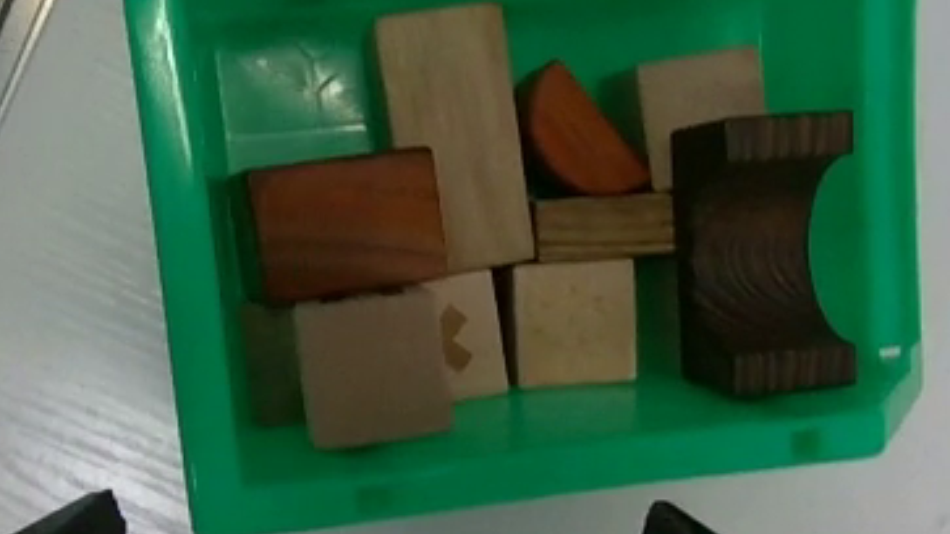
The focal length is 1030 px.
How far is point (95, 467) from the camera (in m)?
0.270
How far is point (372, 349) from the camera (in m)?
0.210
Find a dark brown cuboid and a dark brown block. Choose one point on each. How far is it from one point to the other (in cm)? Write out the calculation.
Dark brown cuboid: pixel (760, 338), depth ≈ 22.8 cm
Dark brown block: pixel (346, 226), depth ≈ 22.5 cm
Gap in the image plane ≈ 9.5 cm
Depth gap = 22.8 − 22.5 = 0.3 cm
Distance = √(gap in the image plane² + depth gap²) = √(9.5² + 0.3²) = 9.5 cm
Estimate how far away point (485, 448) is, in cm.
20.8
